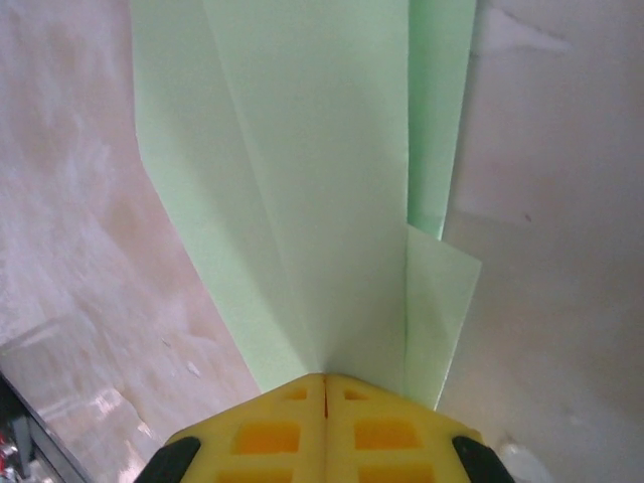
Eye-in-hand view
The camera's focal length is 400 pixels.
Exercise: find the lateral displacement from the fingertips to the green paper at column 441, row 274. Roughly is fine. Spell it out.
Right by two centimetres
What's the vertical misalignment between the gripper heading and the green paper at column 441, row 274, seen in the wrist cam? Roughly is fine. Spell it out.
Up by four centimetres
